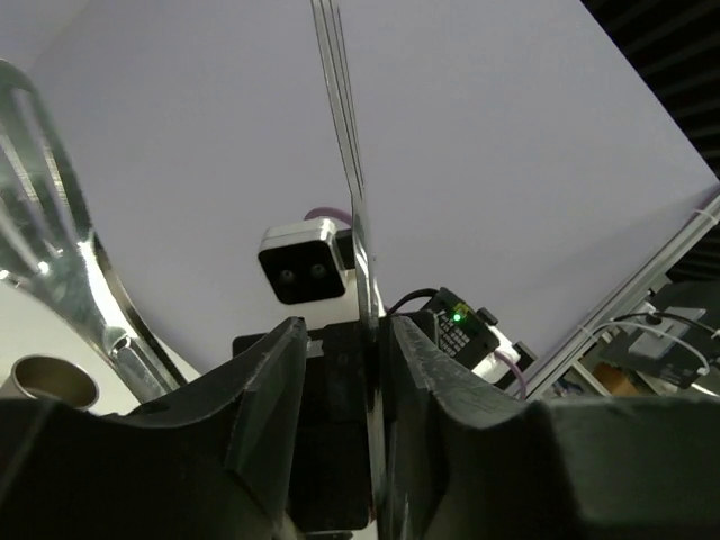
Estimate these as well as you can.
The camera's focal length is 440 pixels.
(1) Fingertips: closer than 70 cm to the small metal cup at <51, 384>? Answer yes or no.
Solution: Yes.
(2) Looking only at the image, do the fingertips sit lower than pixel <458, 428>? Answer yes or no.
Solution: No.
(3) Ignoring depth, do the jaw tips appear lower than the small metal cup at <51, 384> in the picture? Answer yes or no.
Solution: No.
